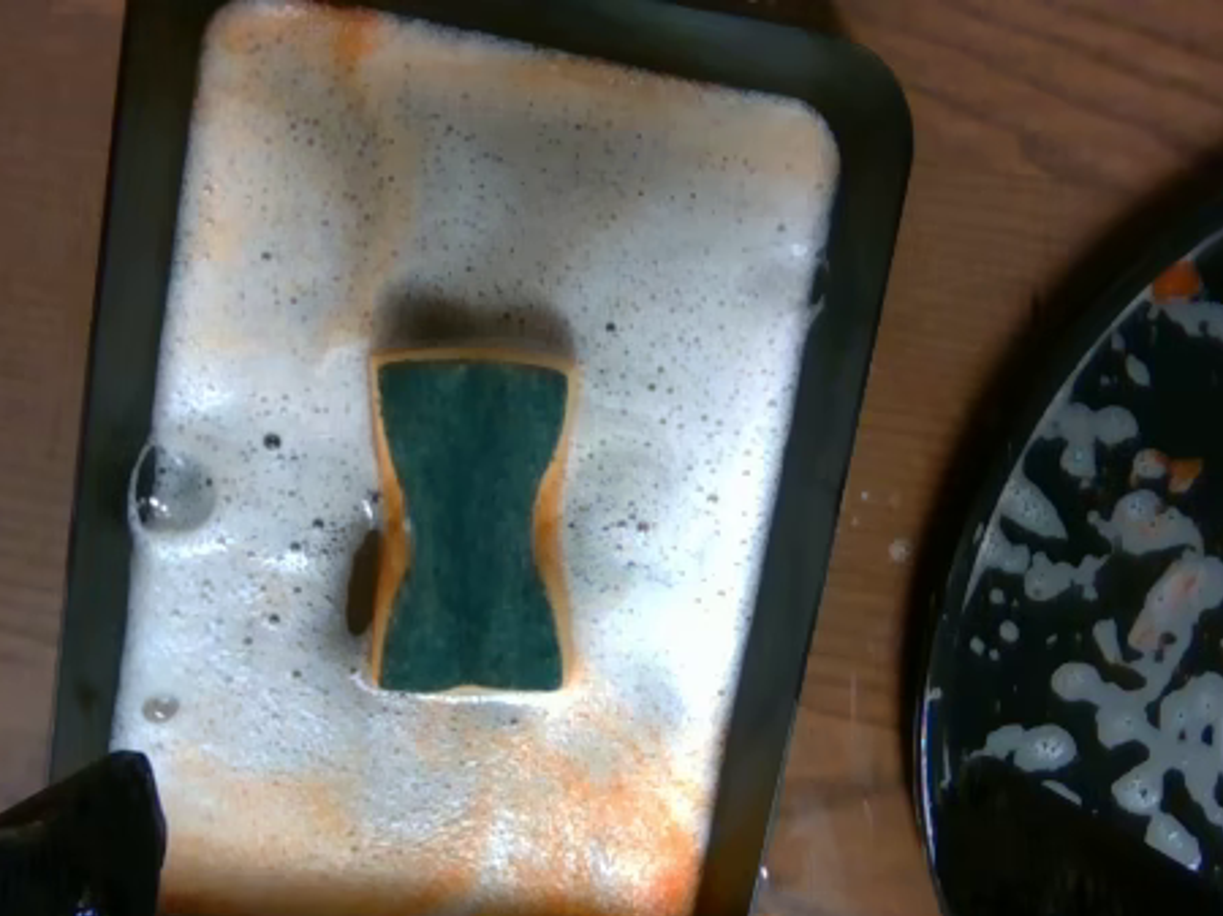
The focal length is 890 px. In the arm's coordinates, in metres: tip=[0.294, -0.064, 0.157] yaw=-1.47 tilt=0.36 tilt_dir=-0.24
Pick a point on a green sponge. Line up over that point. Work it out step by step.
Green sponge: at (468, 517)
Going straight down, the gripper lands at: (484, 562)
Error right in the picture: about -0.004 m
Error up in the picture: about 0.011 m
Picture right, in the arm's axes = (cos(yaw), sin(yaw)) = (cos(-1.47), sin(-1.47)) = (0.101, -0.995)
Picture up, in the arm's axes = (-sin(yaw), cos(yaw)) = (0.995, 0.101)
Move = error right * picture right + error up * picture up = -0.004 * (0.101, -0.995) + 0.011 * (0.995, 0.101) = (0.011, 0.005) m
Goal = tip + move = (0.294, -0.064) + (0.011, 0.005) = (0.305, -0.059) m
Length of the move = sqrt(0.011^2 + 0.005^2) = 0.012 m
Lined up before the move (within 0.02 m)? 0.012 < 0.02, so yes
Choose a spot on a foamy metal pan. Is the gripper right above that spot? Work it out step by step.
Foamy metal pan: at (99, 409)
Going straight down, the gripper lands at: (484, 562)
Error right in the picture: about -0.103 m
Error up in the picture: about 0.039 m
Picture right, in the arm's axes = (cos(yaw), sin(yaw)) = (cos(-1.47), sin(-1.47)) = (0.101, -0.995)
Picture up, in the arm's axes = (-sin(yaw), cos(yaw)) = (0.995, 0.101)
Move = error right * picture right + error up * picture up = -0.103 * (0.101, -0.995) + 0.039 * (0.995, 0.101) = (0.028, 0.106) m
Goal = tip + move = (0.294, -0.064) + (0.028, 0.106) = (0.322, 0.042) m
Length of the move = sqrt(0.028^2 + 0.106^2) = 0.110 m
Lined up (within 0.02 m)? 0.110 >= 0.02, so no
